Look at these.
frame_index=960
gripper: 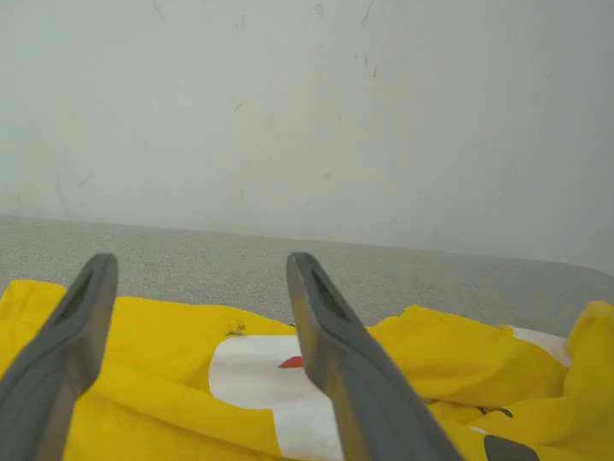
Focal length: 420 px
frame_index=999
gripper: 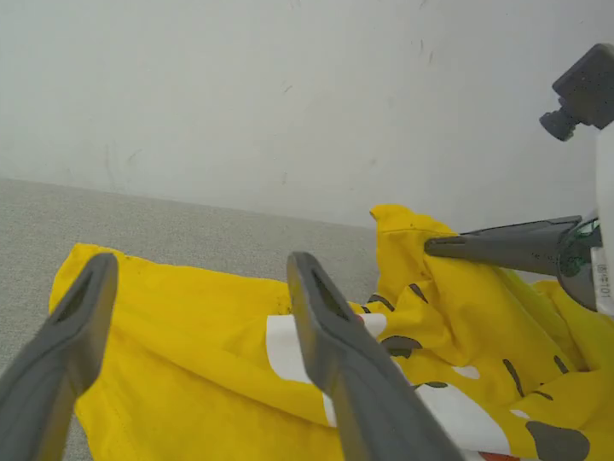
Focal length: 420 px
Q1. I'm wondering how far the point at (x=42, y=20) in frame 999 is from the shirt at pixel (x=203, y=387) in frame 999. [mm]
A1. The distance is about 497 millimetres.

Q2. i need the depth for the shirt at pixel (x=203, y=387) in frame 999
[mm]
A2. I'd say 231 millimetres.

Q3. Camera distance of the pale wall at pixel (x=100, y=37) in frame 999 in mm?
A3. I'd estimate 483 millimetres.

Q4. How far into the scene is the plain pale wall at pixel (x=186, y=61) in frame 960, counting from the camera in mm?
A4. It's about 513 millimetres away.

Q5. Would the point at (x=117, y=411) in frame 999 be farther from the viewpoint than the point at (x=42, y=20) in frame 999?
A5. no

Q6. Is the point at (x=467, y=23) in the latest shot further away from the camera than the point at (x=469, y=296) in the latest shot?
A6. yes

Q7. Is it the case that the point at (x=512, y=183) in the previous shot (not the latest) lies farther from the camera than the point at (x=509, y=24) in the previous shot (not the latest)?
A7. yes

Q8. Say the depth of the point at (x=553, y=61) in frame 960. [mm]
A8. 678 millimetres from the camera.

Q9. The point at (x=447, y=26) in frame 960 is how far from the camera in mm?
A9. It's about 601 millimetres away.

